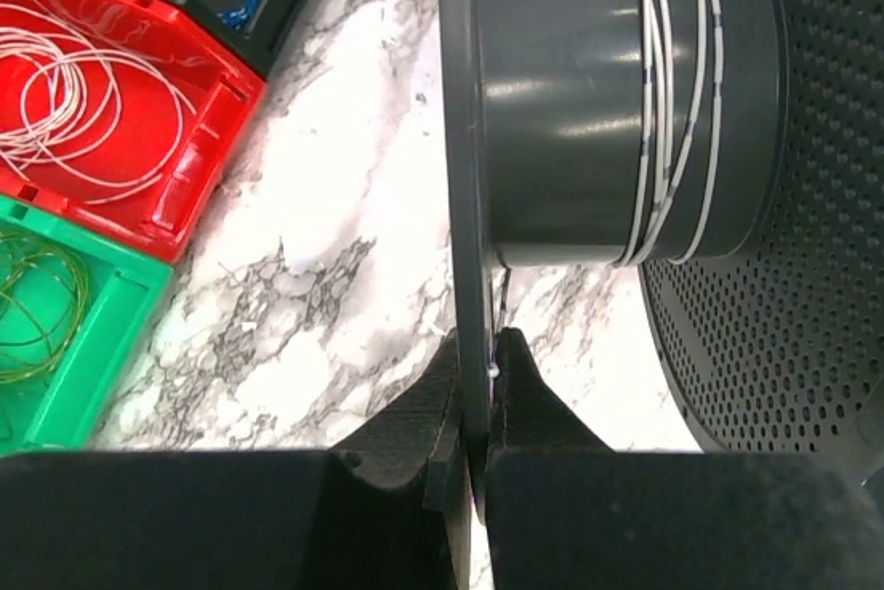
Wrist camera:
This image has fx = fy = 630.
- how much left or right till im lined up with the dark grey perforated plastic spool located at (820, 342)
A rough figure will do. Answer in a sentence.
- Taken left-right from the claw, the dark grey perforated plastic spool located at (820, 342) is located 3in right.
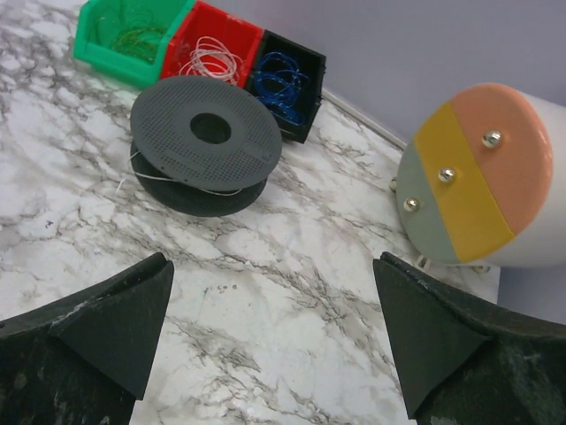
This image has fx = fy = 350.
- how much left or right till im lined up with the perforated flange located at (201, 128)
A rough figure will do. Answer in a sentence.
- Taken left-right from the claw, the perforated flange located at (201, 128) is located 4in left.
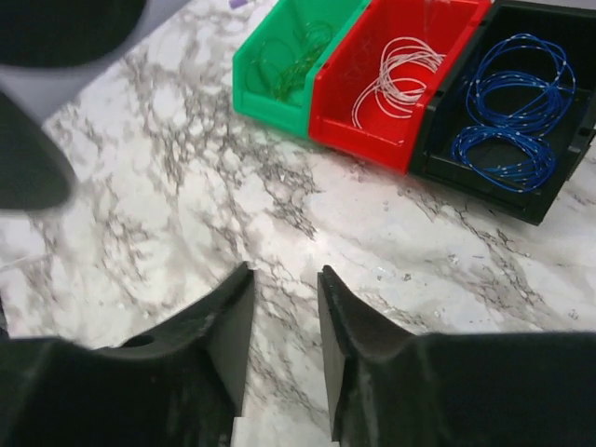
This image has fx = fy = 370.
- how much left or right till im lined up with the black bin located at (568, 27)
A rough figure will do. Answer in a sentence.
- Taken left-right from the claw, the black bin located at (568, 27) is located 10in right.
